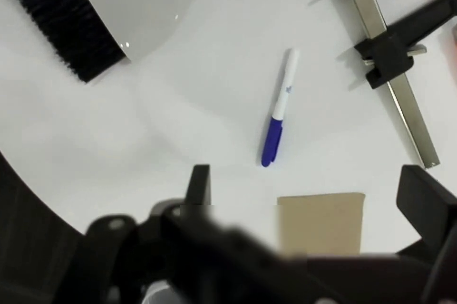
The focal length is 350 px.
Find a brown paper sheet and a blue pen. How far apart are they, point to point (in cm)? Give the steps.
Brown paper sheet: at (320, 218), depth ≈ 45.3 cm
Blue pen: at (274, 135), depth ≈ 38.2 cm
Difference across the image ≈ 12.7 cm
Depth difference = 45.3 - 38.2 = 7.1 cm
Distance = sqrt(difference across the image^2 + depth difference^2) = sqrt(12.7^2 + 7.1^2) = 14.5 cm
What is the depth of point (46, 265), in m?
1.63
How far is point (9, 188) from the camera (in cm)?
138.1
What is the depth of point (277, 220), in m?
0.45
